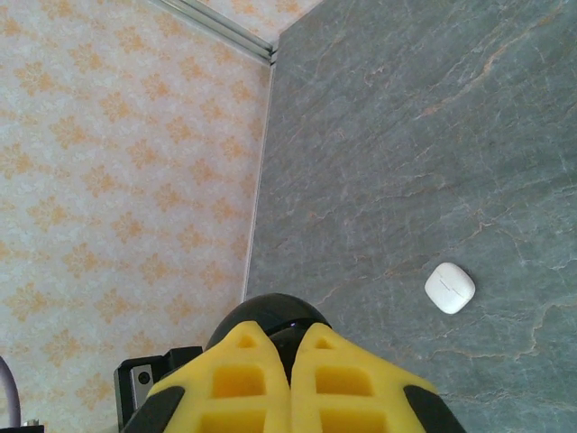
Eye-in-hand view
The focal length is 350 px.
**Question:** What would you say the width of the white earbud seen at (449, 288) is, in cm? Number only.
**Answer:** 4.6

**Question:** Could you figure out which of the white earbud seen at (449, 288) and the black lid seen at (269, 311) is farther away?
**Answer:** white earbud

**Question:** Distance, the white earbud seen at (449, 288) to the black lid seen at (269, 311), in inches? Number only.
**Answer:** 11.9

